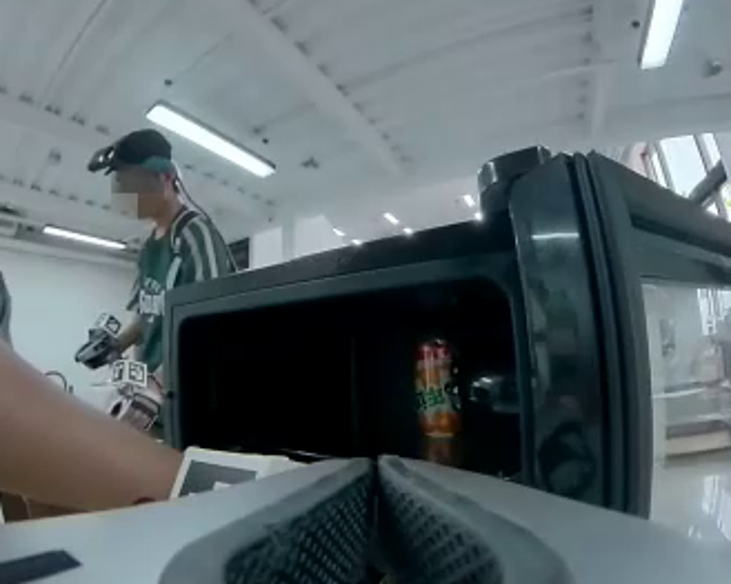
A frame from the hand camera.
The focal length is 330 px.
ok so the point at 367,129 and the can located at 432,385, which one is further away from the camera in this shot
the point at 367,129
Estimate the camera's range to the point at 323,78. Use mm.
2241 mm
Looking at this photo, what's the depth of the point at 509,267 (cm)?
17.7 cm
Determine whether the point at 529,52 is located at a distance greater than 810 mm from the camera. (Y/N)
Y
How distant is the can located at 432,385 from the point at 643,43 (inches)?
100.2 in
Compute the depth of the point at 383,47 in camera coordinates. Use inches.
80.0 in
